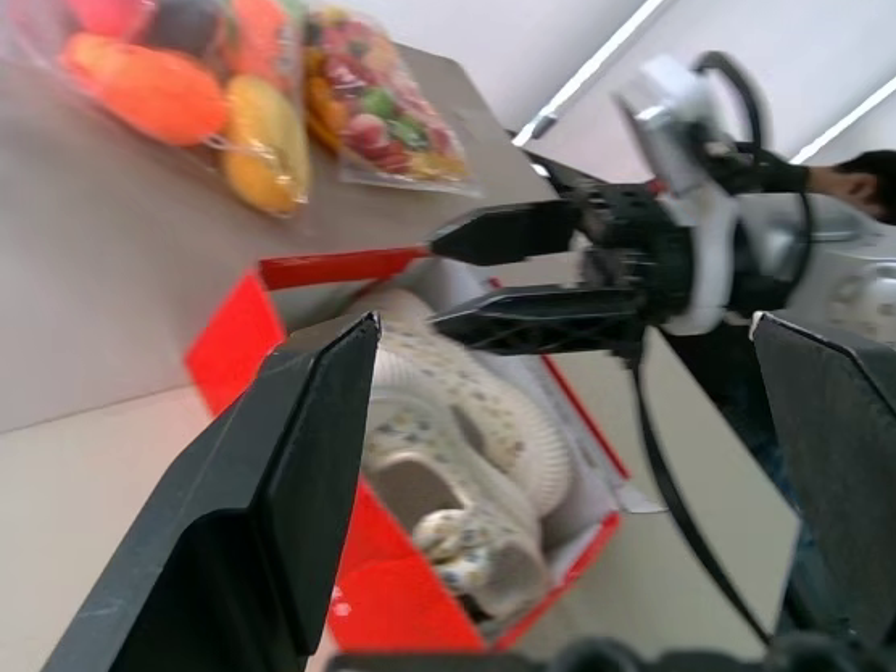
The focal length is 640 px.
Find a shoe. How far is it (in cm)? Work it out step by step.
Location: (506, 426)
Endpoints: (379, 291), (567, 491)
Apparent size = sqrt((567 - 379)**2 + (491 - 291)**2) = 274 px
Actual size ~ 15.3 cm
Distance = focal length * actual size / apparent size = 640 * 15.3 / 274 = 35.7 cm
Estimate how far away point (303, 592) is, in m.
0.07
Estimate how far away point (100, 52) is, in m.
0.32
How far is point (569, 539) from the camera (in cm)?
35.9
